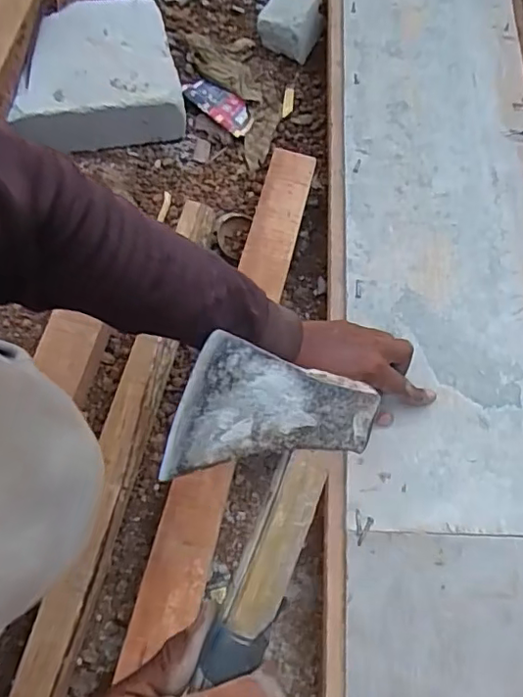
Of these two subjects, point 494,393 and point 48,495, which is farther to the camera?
point 494,393

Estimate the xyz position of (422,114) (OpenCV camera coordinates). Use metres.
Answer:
(0.210, -0.305, 0.725)

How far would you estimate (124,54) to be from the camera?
808 mm

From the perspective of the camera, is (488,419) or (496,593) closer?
(496,593)

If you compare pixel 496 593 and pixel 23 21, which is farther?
pixel 23 21

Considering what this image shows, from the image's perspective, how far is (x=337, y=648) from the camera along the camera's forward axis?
508 mm

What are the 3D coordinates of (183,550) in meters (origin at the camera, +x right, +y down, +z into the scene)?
(-0.075, 0.198, 0.571)

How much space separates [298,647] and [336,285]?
0.385 metres

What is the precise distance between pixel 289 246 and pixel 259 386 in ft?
1.587

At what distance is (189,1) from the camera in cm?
98.2

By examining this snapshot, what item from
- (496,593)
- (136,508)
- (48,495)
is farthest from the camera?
(136,508)

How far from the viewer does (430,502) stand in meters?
0.542

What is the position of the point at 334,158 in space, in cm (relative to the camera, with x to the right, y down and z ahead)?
(9.4, -24.3, 71.9)

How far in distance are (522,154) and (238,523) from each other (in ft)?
1.822

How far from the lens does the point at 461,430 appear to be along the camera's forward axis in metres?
0.565

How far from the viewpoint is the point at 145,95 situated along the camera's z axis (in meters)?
0.773

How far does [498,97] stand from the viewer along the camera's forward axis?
72.1 centimetres

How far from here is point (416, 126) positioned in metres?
0.720

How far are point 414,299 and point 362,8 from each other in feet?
1.593

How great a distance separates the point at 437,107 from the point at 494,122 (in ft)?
0.248

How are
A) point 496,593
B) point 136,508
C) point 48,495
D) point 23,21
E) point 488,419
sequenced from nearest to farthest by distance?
point 48,495 → point 496,593 → point 488,419 → point 136,508 → point 23,21

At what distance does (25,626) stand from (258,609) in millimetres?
416

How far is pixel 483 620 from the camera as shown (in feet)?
1.641
